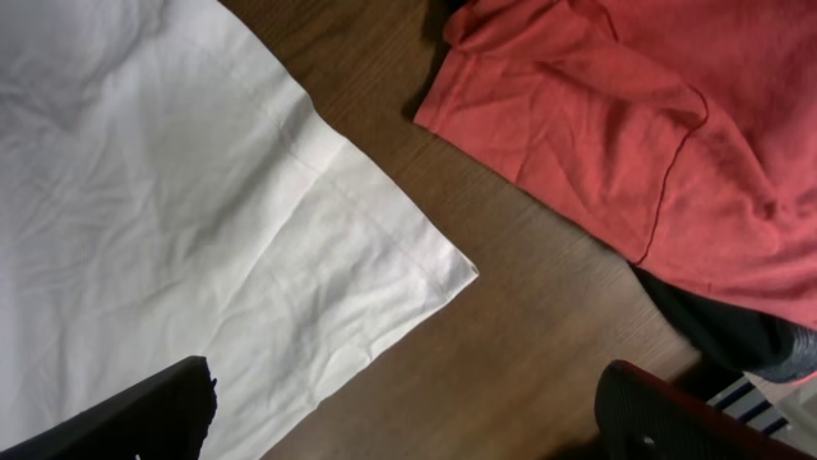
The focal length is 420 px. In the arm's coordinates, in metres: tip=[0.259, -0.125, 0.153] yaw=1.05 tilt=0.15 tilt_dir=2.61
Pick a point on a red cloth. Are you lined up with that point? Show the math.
Red cloth: pixel (631, 102)
Spot straight below the gripper: (406, 214)
Offset right in the image ≈ 0.114 m
Offset up in the image ≈ 0.065 m
Image right, in the arm's axes = (cos(yaw), sin(yaw)) = (cos(1.05), sin(1.05)) = (0.498, 0.867)
Image up, in the arm's axes = (-sin(yaw), cos(yaw)) = (-0.867, 0.498)
Move = offset right × image right + offset up × image up = 0.114 × (0.498, 0.867) + 0.065 × (-0.867, 0.498) = (0.000, 0.131) m
Target = tip + move = (0.259, -0.125) + (0.000, 0.131) = (0.259, 0.006) m
Distance to move = √(0.000² + 0.131²) = 0.131 m
Lined up (within 0.02 m)? 0.131 ≥ 0.02, so no
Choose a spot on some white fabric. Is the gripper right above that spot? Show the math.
White fabric: pixel (213, 237)
Spot straight below the gripper: (406, 214)
Offset right in the image ≈ -0.118 m
Offset up in the image ≈ -0.015 m
Image right, in the arm's axes = (cos(yaw), sin(yaw)) = (cos(1.05), sin(1.05)) = (0.498, 0.867)
Image up, in the arm's axes = (-sin(yaw), cos(yaw)) = (-0.867, 0.498)
Move = offset right × image right + offset up × image up = -0.118 × (0.498, 0.867) + (-0.015) × (-0.867, 0.498) = (-0.046, -0.110) m
Target = tip + move = (0.259, -0.125) + (-0.046, -0.110) = (0.213, -0.235) m
Distance to move = √((-0.046)² + (-0.110)²) = 0.119 m
Lined up (within 0.02 m)? 0.119 ≥ 0.02, so no
